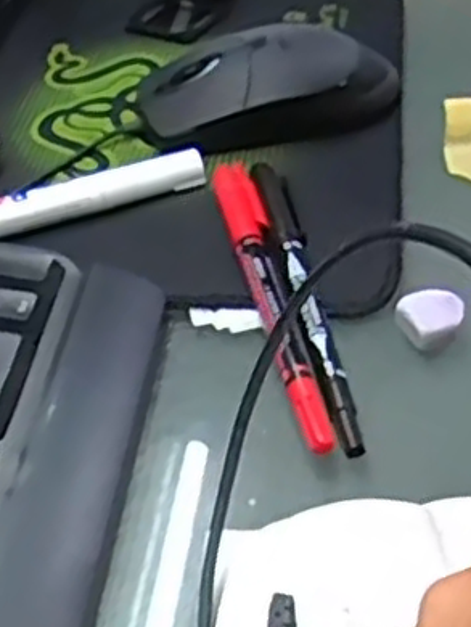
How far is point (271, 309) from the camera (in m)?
0.342
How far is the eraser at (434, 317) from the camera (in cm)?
33.7
